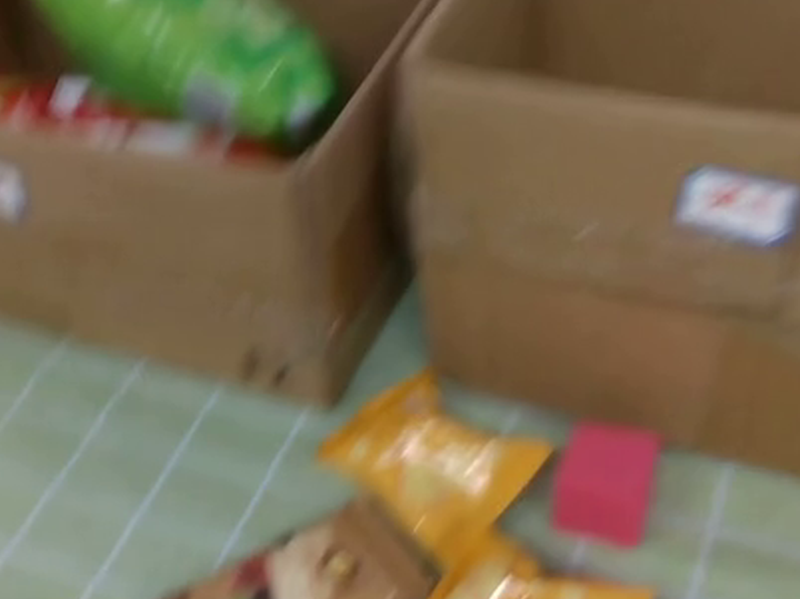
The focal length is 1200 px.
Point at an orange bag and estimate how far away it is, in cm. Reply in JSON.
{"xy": [440, 474], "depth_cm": 54.0}
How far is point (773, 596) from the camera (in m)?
0.507
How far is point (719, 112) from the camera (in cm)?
42.3
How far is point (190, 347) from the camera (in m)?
0.603
